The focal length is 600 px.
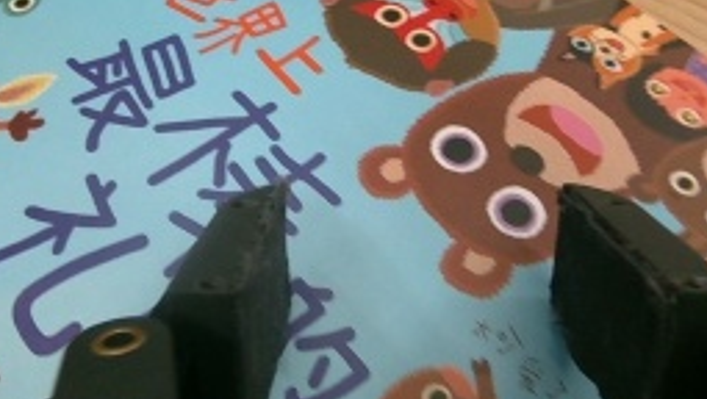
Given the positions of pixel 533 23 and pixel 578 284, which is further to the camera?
pixel 533 23

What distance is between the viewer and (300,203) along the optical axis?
0.394ft

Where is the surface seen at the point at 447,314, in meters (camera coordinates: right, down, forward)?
(0.017, 0.021, 0.107)

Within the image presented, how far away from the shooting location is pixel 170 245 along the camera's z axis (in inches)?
4.58

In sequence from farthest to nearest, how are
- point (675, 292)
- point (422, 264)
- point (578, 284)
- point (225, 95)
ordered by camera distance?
point (225, 95) > point (422, 264) > point (578, 284) > point (675, 292)

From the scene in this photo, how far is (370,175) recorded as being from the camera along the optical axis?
0.403 ft

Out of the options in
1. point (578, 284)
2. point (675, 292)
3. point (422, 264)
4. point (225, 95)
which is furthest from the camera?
point (225, 95)

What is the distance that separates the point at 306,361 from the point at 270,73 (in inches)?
2.64

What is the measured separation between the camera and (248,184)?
0.403 ft

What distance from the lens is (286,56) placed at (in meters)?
0.141

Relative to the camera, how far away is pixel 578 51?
139mm

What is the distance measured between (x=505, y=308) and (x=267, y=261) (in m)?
0.049

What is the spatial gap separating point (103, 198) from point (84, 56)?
0.135 ft

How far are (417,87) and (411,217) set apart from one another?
0.034 m

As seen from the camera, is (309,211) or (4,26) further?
(4,26)

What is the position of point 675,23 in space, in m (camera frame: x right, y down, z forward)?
(0.094, -0.051, 0.172)

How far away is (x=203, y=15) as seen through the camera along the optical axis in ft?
0.487

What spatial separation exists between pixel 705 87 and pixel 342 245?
90 mm

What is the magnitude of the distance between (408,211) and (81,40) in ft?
0.296

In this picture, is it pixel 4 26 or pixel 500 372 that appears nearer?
pixel 500 372

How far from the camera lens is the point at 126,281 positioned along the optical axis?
0.113m

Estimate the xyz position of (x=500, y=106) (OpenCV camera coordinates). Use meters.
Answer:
(0.032, -0.020, 0.131)

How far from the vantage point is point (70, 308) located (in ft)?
0.363
